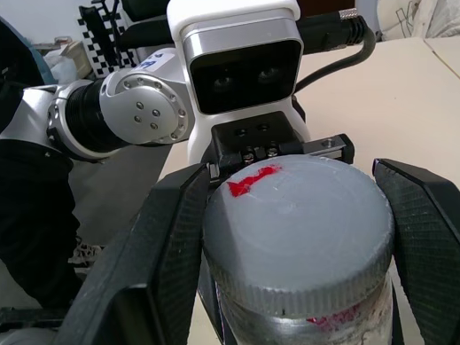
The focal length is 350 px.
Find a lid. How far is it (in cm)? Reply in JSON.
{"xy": [298, 231], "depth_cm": 8.1}
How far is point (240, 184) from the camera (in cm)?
9.6
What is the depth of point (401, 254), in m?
0.087
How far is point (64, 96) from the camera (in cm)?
26.8
